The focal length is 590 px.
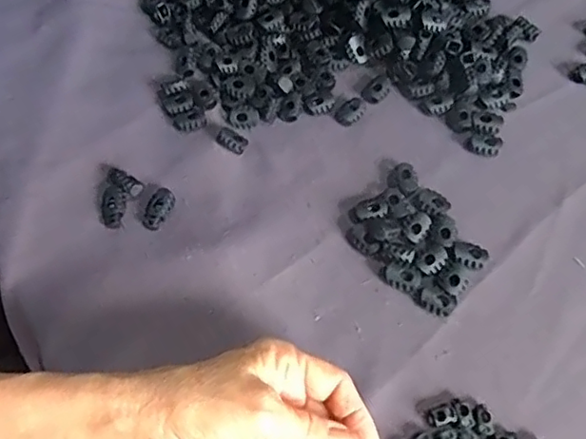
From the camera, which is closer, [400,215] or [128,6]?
[400,215]

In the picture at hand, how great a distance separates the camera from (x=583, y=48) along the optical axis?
0.467 metres

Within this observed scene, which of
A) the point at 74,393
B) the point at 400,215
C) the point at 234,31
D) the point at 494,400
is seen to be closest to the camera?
the point at 74,393

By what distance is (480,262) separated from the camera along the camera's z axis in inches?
15.22

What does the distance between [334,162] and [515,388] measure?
17.9cm

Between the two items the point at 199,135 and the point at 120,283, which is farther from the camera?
the point at 199,135

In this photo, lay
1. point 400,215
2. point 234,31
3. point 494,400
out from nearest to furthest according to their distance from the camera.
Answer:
point 494,400
point 400,215
point 234,31

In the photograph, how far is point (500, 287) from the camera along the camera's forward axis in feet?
1.257

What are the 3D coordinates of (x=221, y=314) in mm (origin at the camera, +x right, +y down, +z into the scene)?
(-44, 58, 363)

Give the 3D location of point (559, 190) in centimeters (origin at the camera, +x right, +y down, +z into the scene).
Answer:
(18.0, -2.1, 41.2)

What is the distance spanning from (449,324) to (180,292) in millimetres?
166

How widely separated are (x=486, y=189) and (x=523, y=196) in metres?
0.024

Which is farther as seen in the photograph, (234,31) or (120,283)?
(234,31)

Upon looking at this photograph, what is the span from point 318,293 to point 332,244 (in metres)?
0.035

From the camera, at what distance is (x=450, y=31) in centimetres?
43.5

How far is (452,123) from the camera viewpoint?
42.9 cm

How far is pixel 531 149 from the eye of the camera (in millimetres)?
424

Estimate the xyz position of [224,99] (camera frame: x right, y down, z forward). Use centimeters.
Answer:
(-5.1, -8.9, 42.5)

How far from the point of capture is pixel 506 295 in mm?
382

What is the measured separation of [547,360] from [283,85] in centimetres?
24.8

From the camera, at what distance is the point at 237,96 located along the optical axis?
0.426 metres

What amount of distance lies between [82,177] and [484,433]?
29.9 centimetres

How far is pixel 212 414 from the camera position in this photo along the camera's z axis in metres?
0.283
